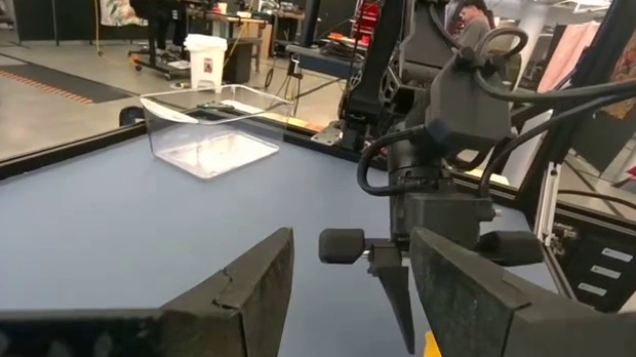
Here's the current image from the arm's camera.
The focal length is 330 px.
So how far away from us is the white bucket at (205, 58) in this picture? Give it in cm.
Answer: 383.4
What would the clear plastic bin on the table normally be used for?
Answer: It is normally used for holding or storing small items.
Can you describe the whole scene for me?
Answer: A blue-grey work surface fills most of the view, with dark gripper fingers in the foreground and a black robot arm with thick cables reaching down on the right. A clear plastic bin sits toward the back of the surface. Beyond it is a busy workshop with a white bucket, assorted equipment and a pale floor.
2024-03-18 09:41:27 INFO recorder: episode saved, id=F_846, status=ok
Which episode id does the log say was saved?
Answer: The log says the saved episode id was F_846.
